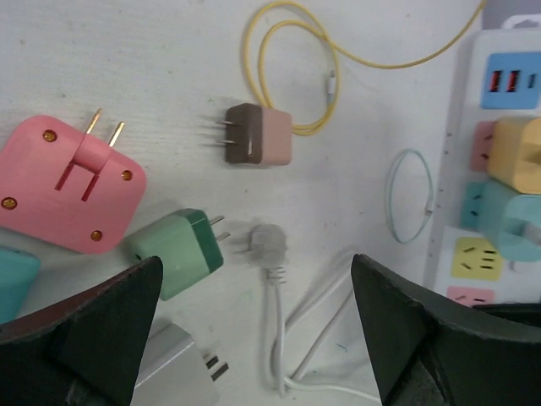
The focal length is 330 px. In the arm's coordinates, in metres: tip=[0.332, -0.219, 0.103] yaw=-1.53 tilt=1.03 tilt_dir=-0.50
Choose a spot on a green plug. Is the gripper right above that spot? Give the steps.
Green plug: at (172, 254)
Spot straight below the gripper: (191, 245)
Gap right in the picture ≈ -0.012 m
Gap up in the picture ≈ -0.005 m
Picture right, in the arm's axes = (cos(yaw), sin(yaw)) = (cos(-1.53), sin(-1.53)) = (0.041, -0.999)
Picture up, in the arm's axes = (-sin(yaw), cos(yaw)) = (0.999, 0.041)
Move = gap right × picture right + gap up × picture up = -0.012 × (0.041, -0.999) + (-0.005) × (0.999, 0.041) = (-0.005, 0.012) m
New position = tip + move = (0.332, -0.219) + (-0.005, 0.012) = (0.327, -0.207) m
Distance to move = √((-0.005)² + 0.012²) = 0.013 m
Lined up (within 0.02 m)? 0.013 < 0.02, so yes
